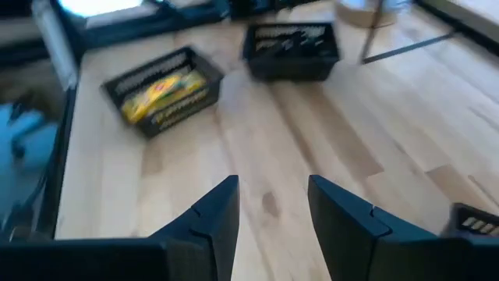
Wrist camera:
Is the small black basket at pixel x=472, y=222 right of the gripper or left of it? right
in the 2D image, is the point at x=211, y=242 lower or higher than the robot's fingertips lower
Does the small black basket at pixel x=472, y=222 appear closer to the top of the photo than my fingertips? no
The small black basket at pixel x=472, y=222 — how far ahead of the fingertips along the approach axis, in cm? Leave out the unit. 9.7
